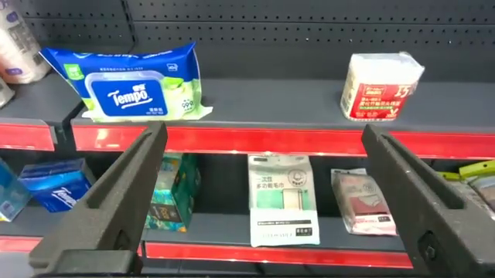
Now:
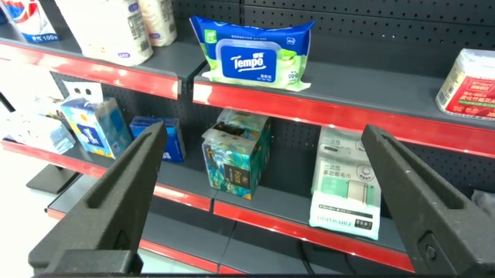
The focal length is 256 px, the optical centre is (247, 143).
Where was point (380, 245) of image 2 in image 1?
[323, 249]
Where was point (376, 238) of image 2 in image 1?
[318, 242]
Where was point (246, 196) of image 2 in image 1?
[180, 229]
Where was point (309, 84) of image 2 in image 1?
[211, 108]
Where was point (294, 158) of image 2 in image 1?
[228, 173]
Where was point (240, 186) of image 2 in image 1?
[170, 221]
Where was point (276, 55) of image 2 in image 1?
[160, 85]
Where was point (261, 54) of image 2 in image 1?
[142, 86]
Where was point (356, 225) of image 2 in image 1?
[297, 234]
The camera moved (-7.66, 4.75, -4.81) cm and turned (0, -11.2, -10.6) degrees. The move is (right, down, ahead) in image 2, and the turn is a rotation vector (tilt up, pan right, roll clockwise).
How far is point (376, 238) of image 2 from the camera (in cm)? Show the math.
In image 1: (318, 242)
Lens distortion: small
Corrected for the turn = (318, 242) rotated by (0, 11.2, 10.6) degrees = (354, 266)
Parallax in y = 266 − 238 = 28 px
Pixels from centre = 266 − 143 = 123 px
Depth = (focal length × move down − pixels from centre × move ahead) / parallax = (256 × 4.75 − 123 × (-4.81)) / 28 = (1216 − (-591.63)) / 28 = 1807.63 / 28 = 64.6 cm
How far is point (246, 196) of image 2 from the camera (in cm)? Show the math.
In image 1: (180, 229)
Lens distortion: small
Corrected for the turn = (180, 229) rotated by (0, 11.2, 10.6) degrees = (217, 217)
Parallax in x = 217 − 246 = -29 px
Pixels from centre = 217 − 247 = -30 px
Depth = (focal length × move right − pixels from centre × move ahead) / parallax = (256 × (-7.66) − (-30) × (-4.81)) / (-29) = (-1960.96 − 144.3) / (-29) = -2105.26 / (-29) = 72.6 cm
